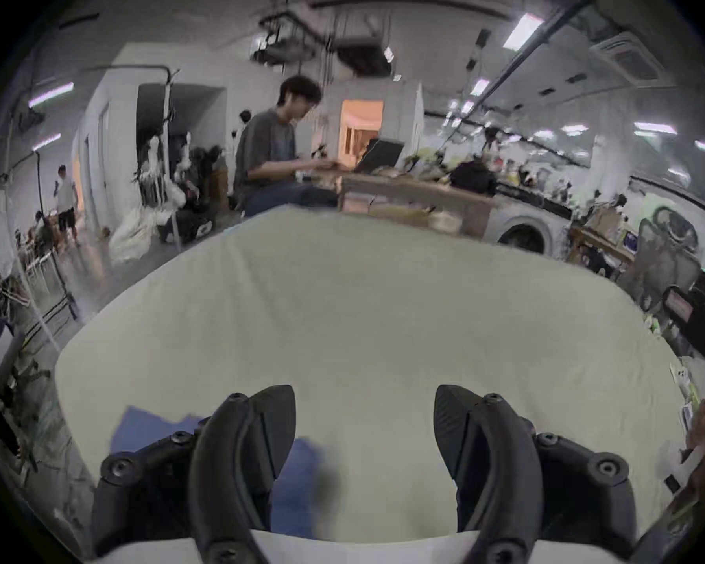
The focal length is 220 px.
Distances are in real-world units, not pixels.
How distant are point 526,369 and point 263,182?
1.347 metres

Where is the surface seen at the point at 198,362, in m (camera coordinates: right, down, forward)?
(-0.219, 0.112, 0.257)

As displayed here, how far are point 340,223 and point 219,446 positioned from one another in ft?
2.645

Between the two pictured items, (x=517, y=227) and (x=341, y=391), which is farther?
(x=517, y=227)

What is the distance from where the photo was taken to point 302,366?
0.280 meters

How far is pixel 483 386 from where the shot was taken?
10.30 inches

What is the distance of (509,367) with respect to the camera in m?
0.287

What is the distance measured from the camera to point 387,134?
496.8cm

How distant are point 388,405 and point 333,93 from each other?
22.126 feet

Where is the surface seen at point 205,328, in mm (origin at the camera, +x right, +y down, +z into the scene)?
(-240, 74, 312)

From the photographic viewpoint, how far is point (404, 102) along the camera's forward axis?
4413mm

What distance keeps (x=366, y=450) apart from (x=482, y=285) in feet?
1.564

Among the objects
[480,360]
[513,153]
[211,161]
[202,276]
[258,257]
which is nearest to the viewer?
[480,360]

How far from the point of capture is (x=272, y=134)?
3.382 feet

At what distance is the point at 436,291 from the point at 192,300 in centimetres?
50.2

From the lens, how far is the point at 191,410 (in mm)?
196

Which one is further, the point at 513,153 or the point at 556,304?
the point at 513,153

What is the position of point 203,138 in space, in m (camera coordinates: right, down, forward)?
(-3.140, -3.019, 3.411)

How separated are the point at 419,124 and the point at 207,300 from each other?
6770 millimetres

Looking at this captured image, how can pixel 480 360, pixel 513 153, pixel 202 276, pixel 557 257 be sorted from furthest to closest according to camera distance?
pixel 513 153 > pixel 557 257 > pixel 202 276 > pixel 480 360

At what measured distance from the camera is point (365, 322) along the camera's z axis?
0.367m

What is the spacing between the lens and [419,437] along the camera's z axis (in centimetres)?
20.5
